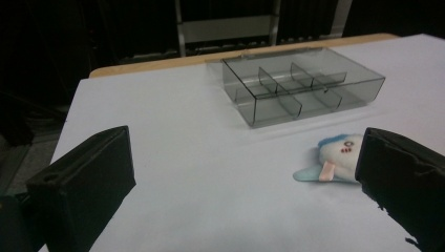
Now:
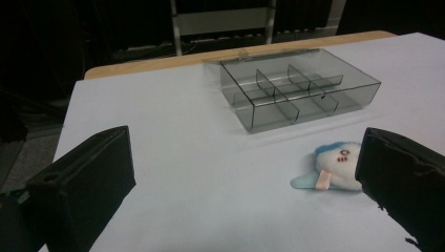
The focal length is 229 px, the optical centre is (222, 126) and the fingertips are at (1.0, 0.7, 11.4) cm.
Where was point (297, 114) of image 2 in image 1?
[300, 110]
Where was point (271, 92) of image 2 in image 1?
[273, 89]
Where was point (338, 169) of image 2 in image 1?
[342, 160]
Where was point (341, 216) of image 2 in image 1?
[346, 209]
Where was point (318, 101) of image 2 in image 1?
[321, 97]
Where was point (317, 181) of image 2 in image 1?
[320, 173]
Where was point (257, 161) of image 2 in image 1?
[259, 154]
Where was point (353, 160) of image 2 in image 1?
[357, 151]
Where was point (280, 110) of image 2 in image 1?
[283, 106]
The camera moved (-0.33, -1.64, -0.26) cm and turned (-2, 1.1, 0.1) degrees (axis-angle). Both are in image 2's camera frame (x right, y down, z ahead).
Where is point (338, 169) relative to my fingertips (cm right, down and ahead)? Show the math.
Same point in image 1: (342, 160)
Lens distortion: small
Without the rotation = (342, 160) rotated by (2, -1.1, -0.1) degrees = (336, 151)
Shift in y = 151 - 169 = -18 px
Pixels from centre = 151 - 126 = 25 px
Depth = (focal length · move down - pixels from centre · move ahead) / shift = (229 · (-1.64) - 25 · (-0.26)) / (-18) = (-375.56 - (-6.5)) / (-18) = -369.06 / (-18) = 20.5 cm
Right of the camera ≈ 10.5 cm
Down from the camera ≈ 3.9 cm
From the fingertips = (right, down, depth) - fingertips = (10.5, 3.9, 20.5) - (1.0, 0.7, 11.4) = (9.5, 3.2, 9.1) cm
Would the fingertips close on that exact spot? no
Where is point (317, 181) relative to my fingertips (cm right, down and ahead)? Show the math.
Same point in image 1: (320, 173)
Lens distortion: small
Without the rotation = (320, 173) rotated by (2, -1.1, -0.1) degrees = (314, 164)
Shift in y = 164 - 181 = -17 px
Pixels from centre = 164 - 126 = 38 px
Depth = (focal length · move down - pixels from centre · move ahead) / shift = (229 · (-1.64) - 38 · (-0.26)) / (-17) = (-375.56 - (-9.88)) / (-17) = -365.68 / (-17) = 21.5 cm
Right of the camera = (x - centre x) · depth / focal length = (317 - 222) · 21.5 / 229 = 8.9 cm
Down from the camera = (y - centre y) · depth / focal length = (181 - 126) · 21.5 / 229 = 5.2 cm
From the fingertips = (right, down, depth) - fingertips = (8.9, 5.2, 21.5) - (1.0, 0.7, 11.4) = (7.9, 4.5, 10.1) cm
Would the fingertips close on that exact spot? no
